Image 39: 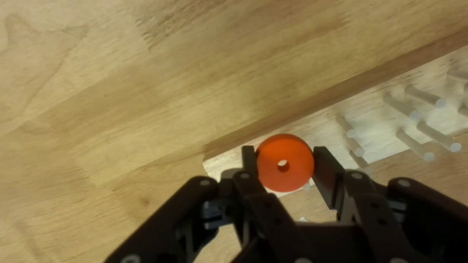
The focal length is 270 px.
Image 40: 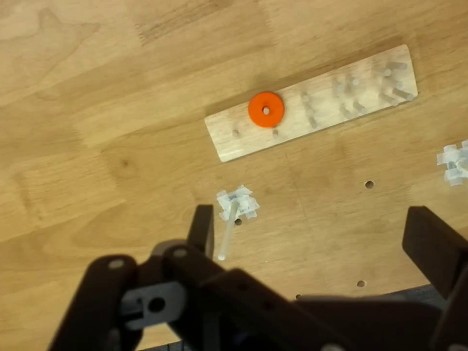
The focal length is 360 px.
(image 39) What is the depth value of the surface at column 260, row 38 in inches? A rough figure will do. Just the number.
7
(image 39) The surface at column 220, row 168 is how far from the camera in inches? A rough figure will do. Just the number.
8
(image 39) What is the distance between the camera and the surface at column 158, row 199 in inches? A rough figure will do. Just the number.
10
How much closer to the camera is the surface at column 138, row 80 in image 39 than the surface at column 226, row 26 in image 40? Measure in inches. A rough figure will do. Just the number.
6
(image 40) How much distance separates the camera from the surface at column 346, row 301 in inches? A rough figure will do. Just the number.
4
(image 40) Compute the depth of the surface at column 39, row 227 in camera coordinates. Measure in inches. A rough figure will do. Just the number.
19
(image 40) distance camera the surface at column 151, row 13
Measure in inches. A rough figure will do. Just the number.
14
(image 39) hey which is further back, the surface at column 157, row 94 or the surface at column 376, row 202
surface at column 157, row 94
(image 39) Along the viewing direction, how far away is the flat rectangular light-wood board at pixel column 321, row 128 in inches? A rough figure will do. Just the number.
8
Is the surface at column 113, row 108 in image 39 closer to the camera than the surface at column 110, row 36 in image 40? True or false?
true
